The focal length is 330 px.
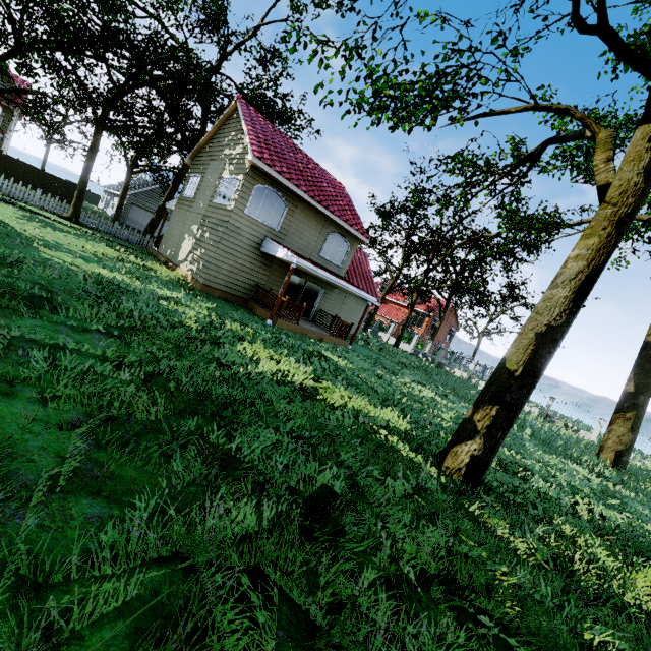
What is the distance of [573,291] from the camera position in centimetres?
596

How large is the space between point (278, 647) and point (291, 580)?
502 mm

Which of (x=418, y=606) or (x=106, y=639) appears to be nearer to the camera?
(x=106, y=639)

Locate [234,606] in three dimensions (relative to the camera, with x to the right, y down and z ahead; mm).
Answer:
(-609, 1880, 2176)

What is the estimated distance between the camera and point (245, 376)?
6289 millimetres

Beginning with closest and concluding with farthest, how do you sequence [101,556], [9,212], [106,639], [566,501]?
[106,639] → [101,556] → [566,501] → [9,212]

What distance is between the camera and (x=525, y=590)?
3.54m

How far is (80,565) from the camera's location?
6.63 feet

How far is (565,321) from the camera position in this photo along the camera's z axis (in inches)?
234

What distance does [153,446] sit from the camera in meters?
3.36

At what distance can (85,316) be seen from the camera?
5.95 metres

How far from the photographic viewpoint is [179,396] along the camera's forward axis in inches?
169

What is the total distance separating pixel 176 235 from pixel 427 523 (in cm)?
1923

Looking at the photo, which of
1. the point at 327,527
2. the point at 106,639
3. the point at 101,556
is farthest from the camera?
the point at 327,527

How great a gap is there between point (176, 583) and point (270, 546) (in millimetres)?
797

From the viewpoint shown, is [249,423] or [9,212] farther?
[9,212]

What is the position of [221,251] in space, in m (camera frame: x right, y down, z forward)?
(-4.76, -3.36, 14.85)

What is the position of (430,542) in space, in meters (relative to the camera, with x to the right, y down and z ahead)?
(1.16, 2.40, 3.59)

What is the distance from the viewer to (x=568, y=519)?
20.9 feet

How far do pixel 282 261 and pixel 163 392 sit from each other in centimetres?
1335

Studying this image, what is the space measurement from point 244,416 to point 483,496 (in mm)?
4609

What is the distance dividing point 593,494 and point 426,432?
621 cm

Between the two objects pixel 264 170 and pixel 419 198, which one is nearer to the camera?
pixel 419 198
